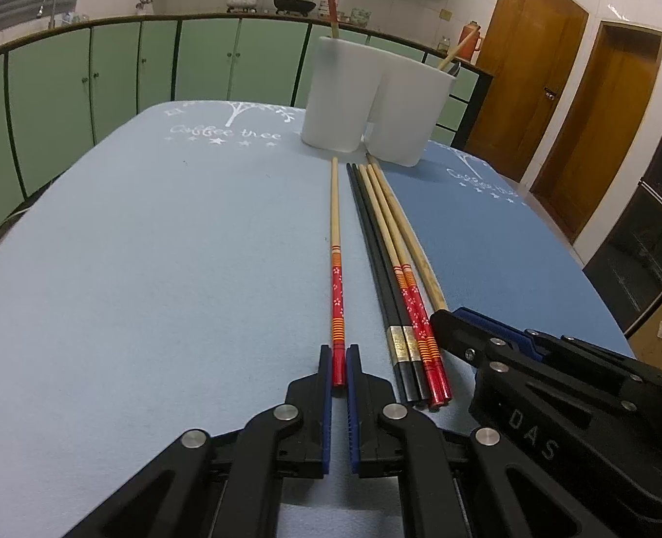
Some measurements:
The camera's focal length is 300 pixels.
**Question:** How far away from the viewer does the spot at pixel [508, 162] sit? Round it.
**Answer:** 229 centimeters.

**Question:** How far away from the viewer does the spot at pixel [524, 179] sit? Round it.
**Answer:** 235 centimeters.

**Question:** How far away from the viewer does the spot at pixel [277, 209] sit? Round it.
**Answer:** 20 centimeters.

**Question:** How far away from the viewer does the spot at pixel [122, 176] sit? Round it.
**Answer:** 20 centimeters.

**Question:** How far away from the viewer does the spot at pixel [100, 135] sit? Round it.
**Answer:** 110 centimeters.

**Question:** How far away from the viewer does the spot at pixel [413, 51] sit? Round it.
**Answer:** 142 centimeters.

